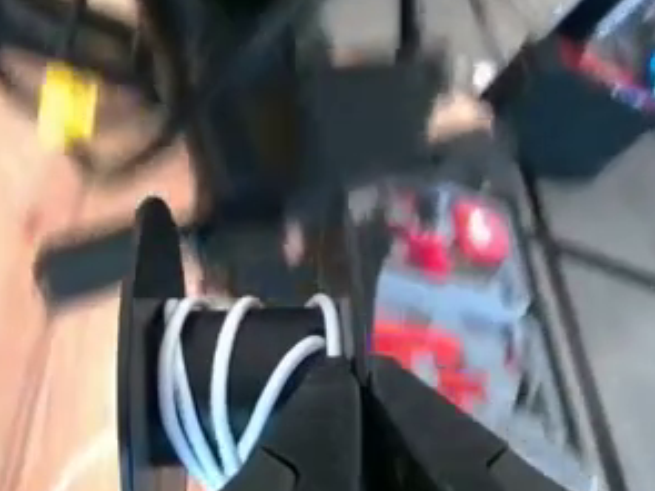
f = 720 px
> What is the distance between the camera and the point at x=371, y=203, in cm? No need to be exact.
27 cm
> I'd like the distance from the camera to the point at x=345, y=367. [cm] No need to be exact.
10 cm
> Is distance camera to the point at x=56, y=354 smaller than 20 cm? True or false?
False
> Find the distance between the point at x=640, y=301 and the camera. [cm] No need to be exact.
244 cm
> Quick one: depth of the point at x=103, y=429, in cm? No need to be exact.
42 cm
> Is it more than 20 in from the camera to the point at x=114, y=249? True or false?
False
